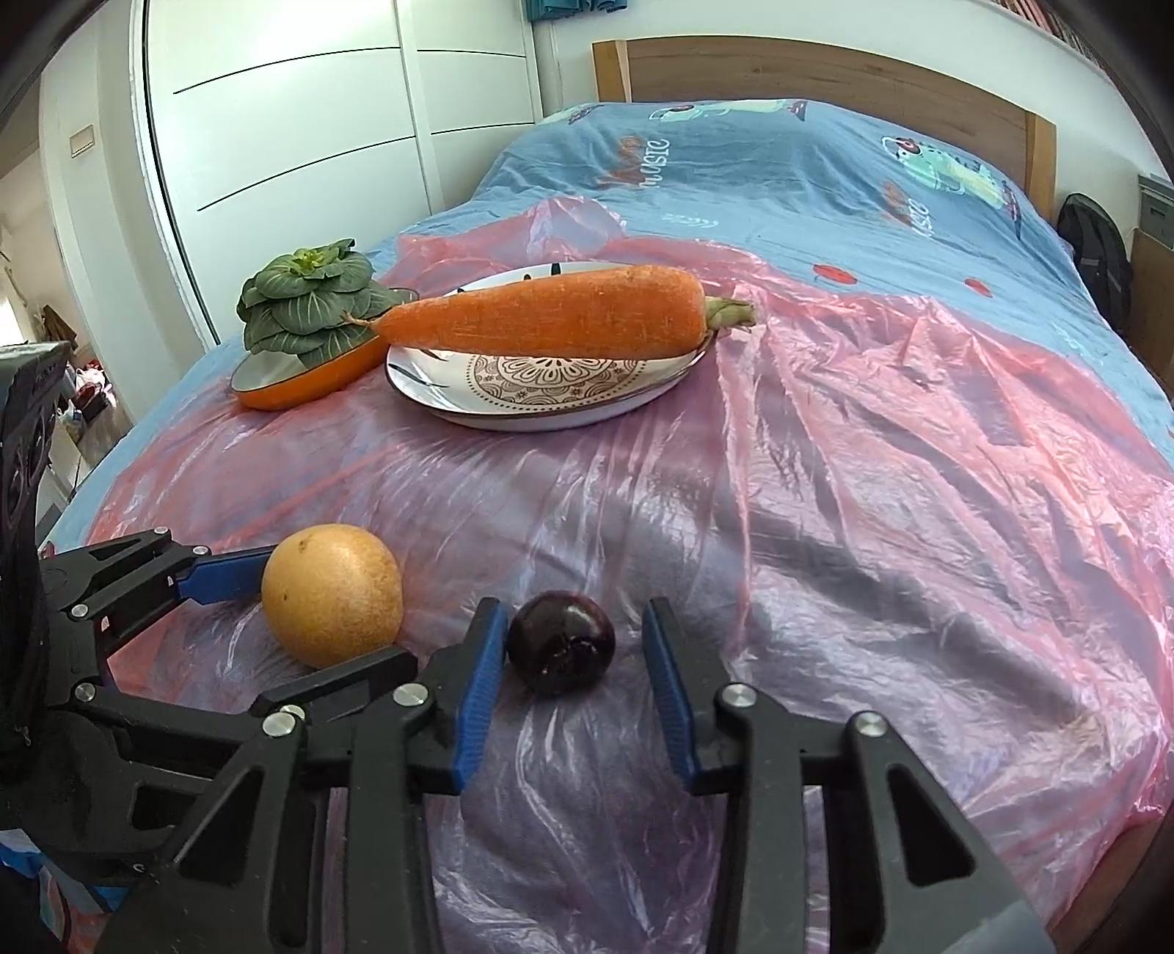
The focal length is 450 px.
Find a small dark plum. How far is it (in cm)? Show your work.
Position in the image: (560, 641)
Edge pixels: (517, 670), (605, 615)
Span in the image = sqrt((605 - 517)**2 + (670 - 615)**2) = 104 px
True span ~ 2.7 cm
Depth = focal length * true span / span in the image = 450 * 2.7 / 104 = 11.7 cm
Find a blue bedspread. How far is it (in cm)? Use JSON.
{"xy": [845, 200], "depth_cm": 54.9}
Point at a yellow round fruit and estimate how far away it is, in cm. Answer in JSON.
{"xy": [332, 591], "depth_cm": 11.8}
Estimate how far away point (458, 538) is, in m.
0.157
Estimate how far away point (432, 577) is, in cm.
14.7
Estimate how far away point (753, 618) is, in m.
0.113
